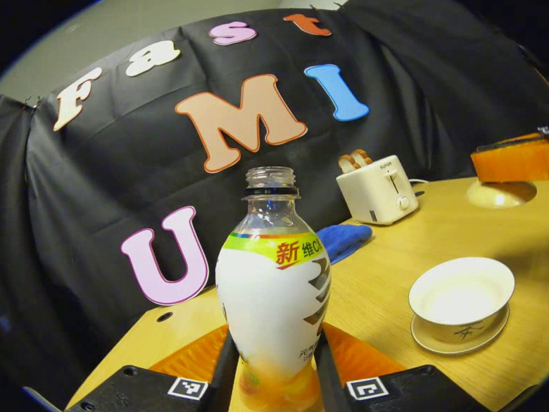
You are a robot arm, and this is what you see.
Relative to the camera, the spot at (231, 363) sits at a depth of 8.9 cm.
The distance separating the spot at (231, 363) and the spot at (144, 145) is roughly 72.9 cm.
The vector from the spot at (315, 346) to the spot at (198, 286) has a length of 55.3 cm.
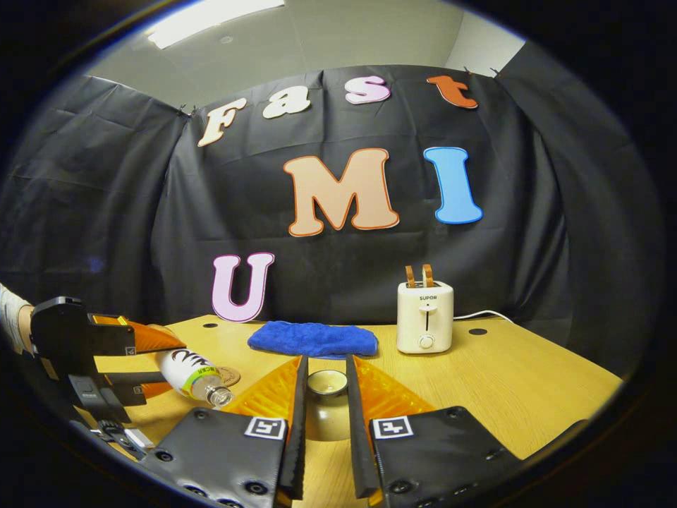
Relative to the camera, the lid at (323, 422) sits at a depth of 8.6 cm.
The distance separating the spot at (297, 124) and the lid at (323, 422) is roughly 106.4 cm.
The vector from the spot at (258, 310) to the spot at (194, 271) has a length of 39.7 cm.
